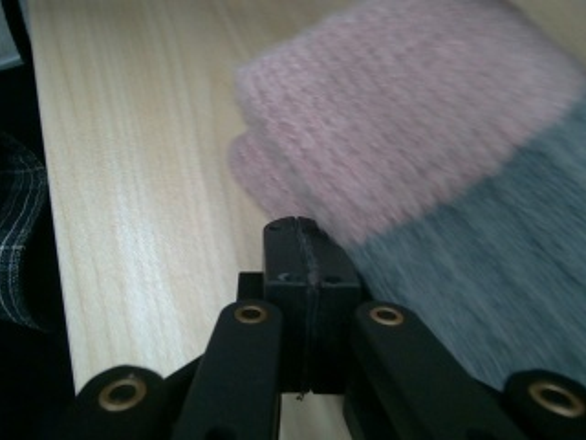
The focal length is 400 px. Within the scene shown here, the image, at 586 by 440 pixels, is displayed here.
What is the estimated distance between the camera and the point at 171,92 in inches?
5.84

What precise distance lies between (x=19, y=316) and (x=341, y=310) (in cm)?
17.5

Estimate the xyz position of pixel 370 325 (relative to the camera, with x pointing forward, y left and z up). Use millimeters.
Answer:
(69, -13, -18)

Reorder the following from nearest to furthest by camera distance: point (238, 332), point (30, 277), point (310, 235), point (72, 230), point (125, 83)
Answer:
point (238, 332), point (310, 235), point (72, 230), point (125, 83), point (30, 277)

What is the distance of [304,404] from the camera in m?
0.089

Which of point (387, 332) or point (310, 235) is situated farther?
point (310, 235)

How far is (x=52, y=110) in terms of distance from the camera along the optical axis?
0.147m

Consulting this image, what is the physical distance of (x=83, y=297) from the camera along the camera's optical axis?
4.66 inches

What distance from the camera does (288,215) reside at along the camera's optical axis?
108 millimetres

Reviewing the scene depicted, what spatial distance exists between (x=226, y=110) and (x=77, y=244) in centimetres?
7.0

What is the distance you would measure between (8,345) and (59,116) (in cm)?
11.6

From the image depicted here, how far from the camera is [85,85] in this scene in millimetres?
151

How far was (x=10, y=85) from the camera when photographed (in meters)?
0.217

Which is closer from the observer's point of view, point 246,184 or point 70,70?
point 246,184

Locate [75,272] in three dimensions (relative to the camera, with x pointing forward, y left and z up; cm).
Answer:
(12.2, 7.0, -1.7)

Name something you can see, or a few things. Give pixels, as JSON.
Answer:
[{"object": "pink cuff", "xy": [407, 120]}]

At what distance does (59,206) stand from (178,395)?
3.94 inches

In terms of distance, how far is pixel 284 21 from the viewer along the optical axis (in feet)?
0.526
